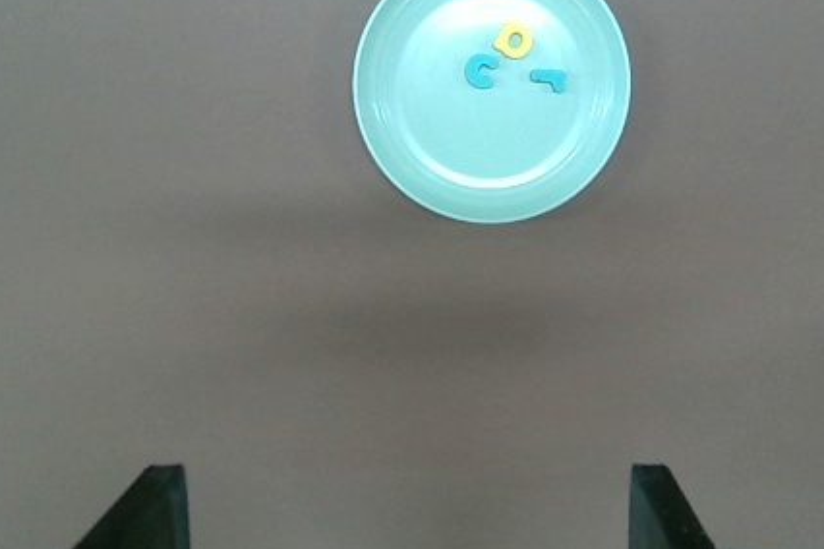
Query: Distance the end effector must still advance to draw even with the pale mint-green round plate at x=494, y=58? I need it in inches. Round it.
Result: 15 in
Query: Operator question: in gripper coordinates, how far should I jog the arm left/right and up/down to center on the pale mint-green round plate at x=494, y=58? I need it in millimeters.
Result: 35 mm right, 129 mm up
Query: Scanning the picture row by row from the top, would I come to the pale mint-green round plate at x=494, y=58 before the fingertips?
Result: yes
